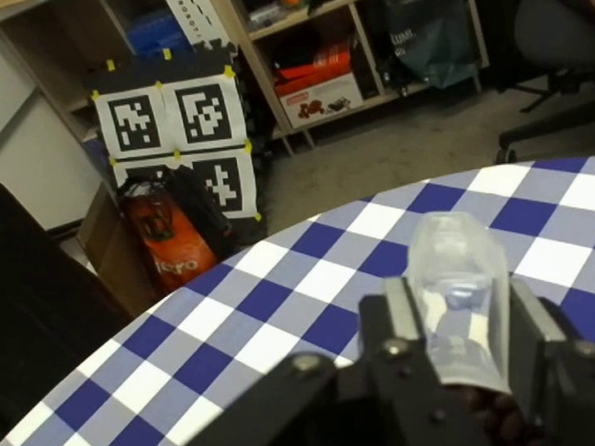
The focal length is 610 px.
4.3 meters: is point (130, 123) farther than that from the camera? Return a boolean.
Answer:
False
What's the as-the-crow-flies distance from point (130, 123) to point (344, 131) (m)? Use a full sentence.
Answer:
The estimated distance from point (344, 131) to point (130, 123) is 0.79 meters.
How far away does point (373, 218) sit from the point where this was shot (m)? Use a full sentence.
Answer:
The camera is separated from point (373, 218) by 0.60 meters.
